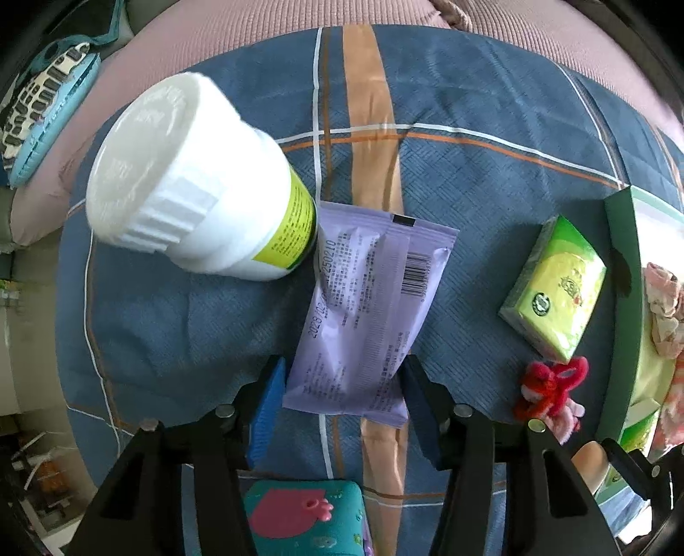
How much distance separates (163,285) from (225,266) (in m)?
0.093

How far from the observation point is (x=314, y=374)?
11.2 cm

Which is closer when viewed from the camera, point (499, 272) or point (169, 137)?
point (169, 137)

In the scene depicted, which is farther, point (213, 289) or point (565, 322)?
point (213, 289)

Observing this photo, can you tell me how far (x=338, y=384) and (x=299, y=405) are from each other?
0.077ft

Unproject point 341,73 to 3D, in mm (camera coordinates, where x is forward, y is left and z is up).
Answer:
(129, 0, 147)

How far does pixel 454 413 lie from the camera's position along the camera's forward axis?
2.81 inches

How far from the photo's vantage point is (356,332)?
0.365ft

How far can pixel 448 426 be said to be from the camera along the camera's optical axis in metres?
0.069

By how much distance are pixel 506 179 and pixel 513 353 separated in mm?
95

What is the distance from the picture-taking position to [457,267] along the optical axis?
11.9 cm

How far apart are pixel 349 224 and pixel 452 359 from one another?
81 millimetres

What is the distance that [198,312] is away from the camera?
0.136m

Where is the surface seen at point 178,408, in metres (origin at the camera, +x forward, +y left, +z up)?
(0.136, 0.107, -0.075)

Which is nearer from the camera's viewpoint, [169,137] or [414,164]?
[169,137]

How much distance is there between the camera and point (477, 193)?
0.385 feet

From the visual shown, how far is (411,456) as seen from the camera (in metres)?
0.118

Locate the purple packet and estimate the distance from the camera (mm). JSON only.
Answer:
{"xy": [367, 317], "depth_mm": 111}
